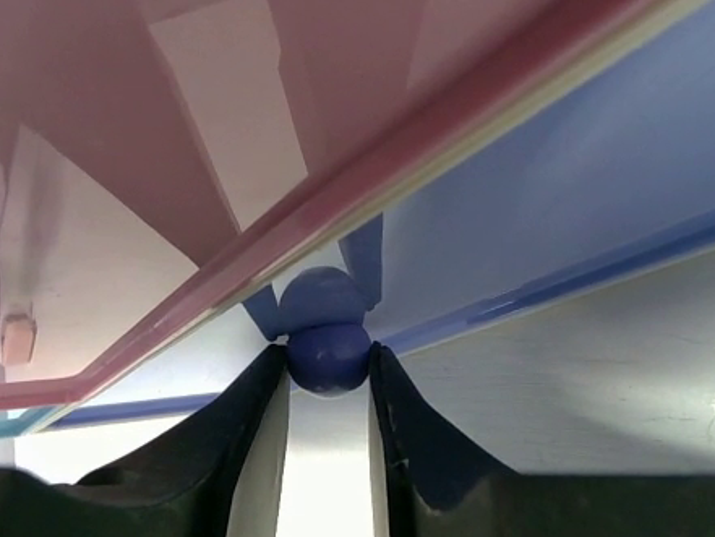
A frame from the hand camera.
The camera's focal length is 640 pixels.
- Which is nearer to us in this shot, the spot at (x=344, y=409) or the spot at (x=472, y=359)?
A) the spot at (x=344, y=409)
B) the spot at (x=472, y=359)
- B)
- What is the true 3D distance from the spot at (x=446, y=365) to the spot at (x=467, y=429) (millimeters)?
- 17 millimeters
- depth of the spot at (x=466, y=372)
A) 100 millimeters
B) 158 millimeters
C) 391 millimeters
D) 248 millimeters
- B)
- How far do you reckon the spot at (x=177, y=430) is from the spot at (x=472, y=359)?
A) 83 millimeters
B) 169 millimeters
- A)
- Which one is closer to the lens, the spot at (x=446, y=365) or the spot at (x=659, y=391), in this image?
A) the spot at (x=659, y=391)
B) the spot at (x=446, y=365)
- A)
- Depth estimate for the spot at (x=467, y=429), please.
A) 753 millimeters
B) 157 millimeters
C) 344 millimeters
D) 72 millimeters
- B)
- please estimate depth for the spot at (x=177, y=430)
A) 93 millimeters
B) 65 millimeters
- A)
